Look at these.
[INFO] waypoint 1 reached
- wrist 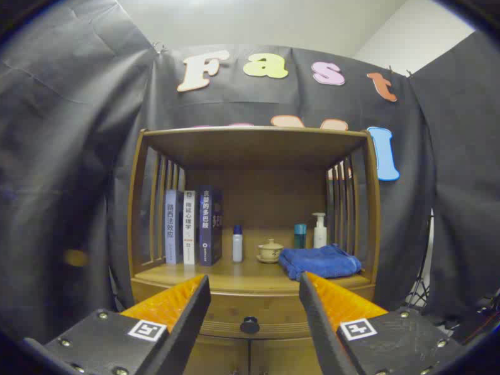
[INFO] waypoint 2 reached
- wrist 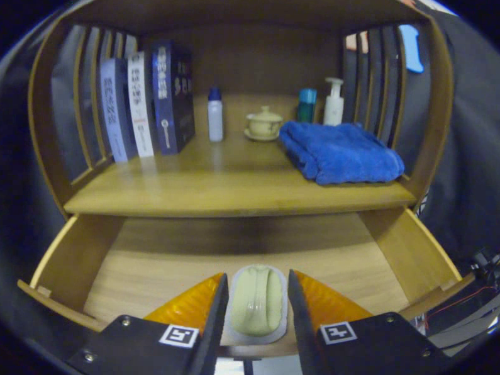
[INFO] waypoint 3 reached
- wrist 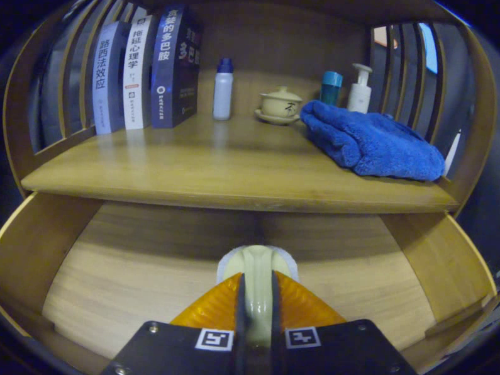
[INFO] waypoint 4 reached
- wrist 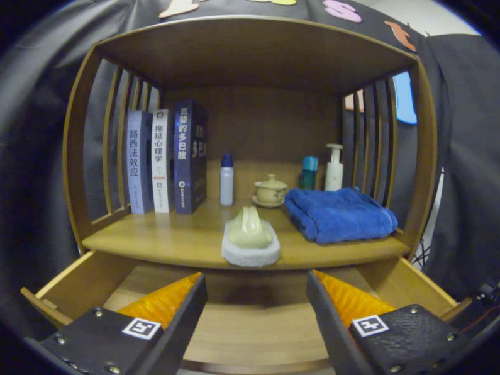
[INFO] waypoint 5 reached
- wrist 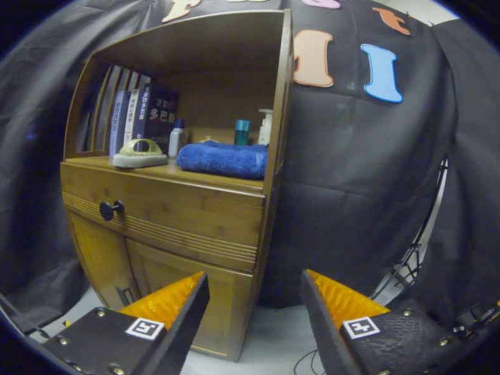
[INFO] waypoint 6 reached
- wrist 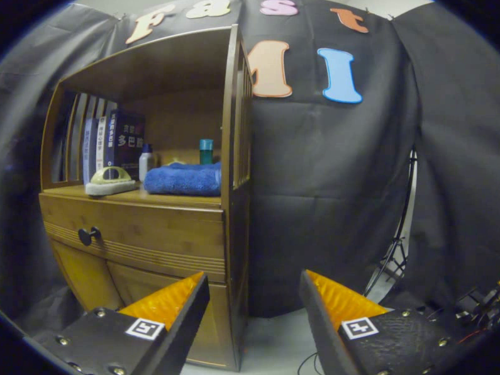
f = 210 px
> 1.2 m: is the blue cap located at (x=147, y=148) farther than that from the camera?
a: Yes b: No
b
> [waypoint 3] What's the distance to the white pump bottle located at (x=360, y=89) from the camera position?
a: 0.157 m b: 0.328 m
b
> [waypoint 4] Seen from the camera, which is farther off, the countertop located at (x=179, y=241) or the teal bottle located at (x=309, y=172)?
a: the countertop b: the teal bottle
b
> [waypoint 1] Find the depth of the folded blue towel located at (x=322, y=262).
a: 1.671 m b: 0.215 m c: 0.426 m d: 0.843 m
c
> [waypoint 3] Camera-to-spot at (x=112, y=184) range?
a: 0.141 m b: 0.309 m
a
